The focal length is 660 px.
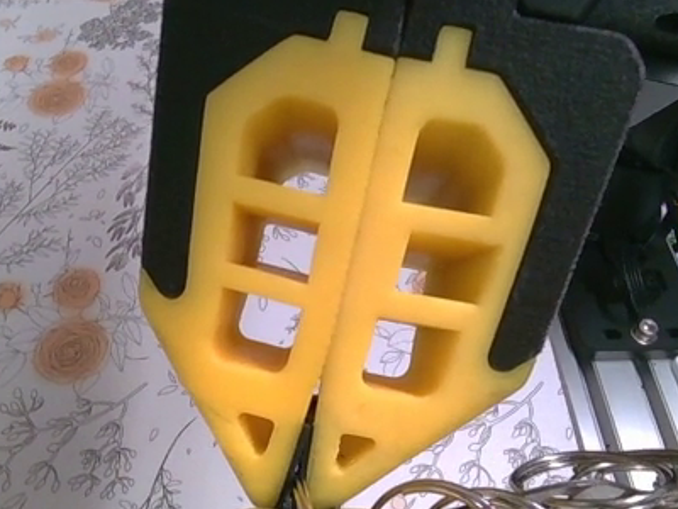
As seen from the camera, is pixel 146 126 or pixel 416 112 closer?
pixel 416 112

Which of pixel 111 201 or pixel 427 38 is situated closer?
pixel 427 38

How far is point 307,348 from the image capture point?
0.274ft

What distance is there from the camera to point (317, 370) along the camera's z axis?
84 mm

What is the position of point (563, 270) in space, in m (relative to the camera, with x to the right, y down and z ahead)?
(0.026, 0.002, 0.080)

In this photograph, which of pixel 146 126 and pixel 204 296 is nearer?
pixel 204 296

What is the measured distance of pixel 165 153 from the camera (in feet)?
0.258

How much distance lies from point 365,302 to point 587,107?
33mm

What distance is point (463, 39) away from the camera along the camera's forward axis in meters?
0.074

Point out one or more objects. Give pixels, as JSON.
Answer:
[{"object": "keyring", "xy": [631, 477]}]

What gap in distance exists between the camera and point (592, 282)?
0.372 m

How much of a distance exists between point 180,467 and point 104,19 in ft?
1.272

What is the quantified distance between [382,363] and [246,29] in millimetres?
283

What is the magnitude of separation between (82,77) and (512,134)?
1.553 feet

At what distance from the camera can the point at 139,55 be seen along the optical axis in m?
0.504

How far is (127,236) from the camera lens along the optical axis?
389mm

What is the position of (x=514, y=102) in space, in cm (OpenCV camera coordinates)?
(1.9, -1.7, 7.6)

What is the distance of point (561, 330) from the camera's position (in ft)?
1.196
